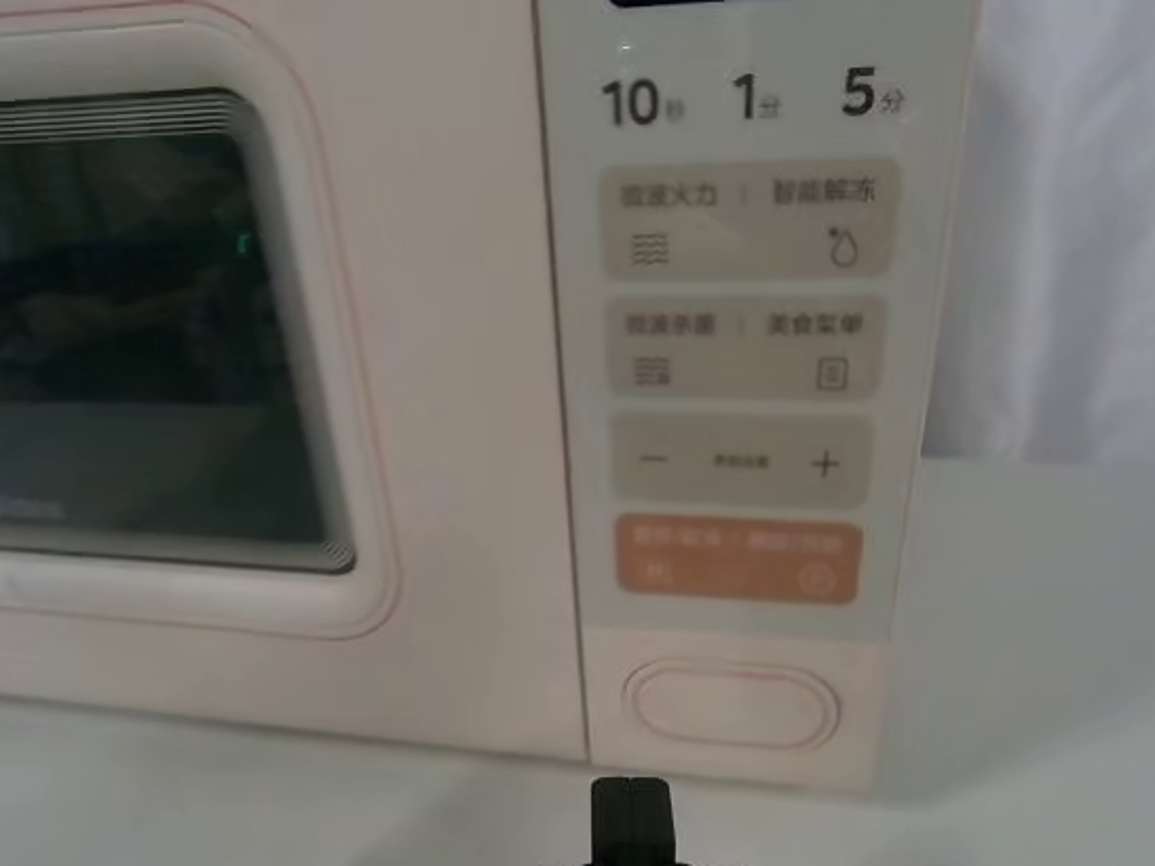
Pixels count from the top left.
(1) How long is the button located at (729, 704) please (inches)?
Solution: The length of the button located at (729, 704) is about 2.2 in.
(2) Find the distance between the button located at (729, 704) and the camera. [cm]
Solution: The z-distance from the camera to the button located at (729, 704) is 22.3 cm.
